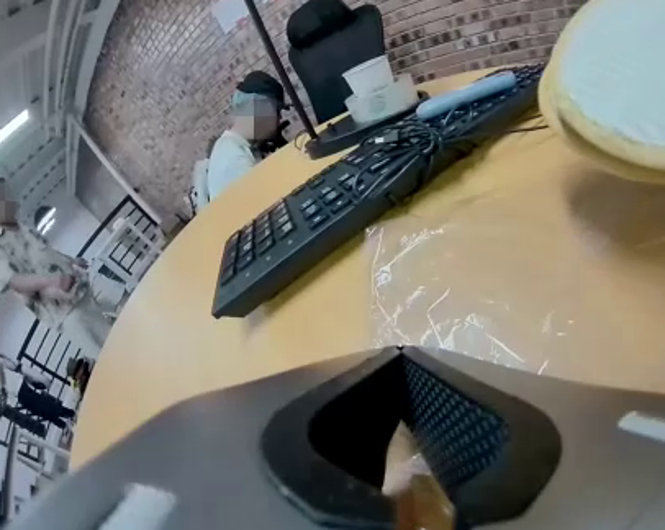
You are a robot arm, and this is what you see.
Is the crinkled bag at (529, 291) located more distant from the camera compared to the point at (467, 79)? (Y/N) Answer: N
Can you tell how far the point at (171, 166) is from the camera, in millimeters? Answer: 2760 mm
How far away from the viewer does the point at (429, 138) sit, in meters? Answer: 0.172 m
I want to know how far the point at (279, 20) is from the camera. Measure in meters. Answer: 1.079 m
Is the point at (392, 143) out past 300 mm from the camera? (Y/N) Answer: N
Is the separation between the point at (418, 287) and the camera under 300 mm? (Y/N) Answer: Y
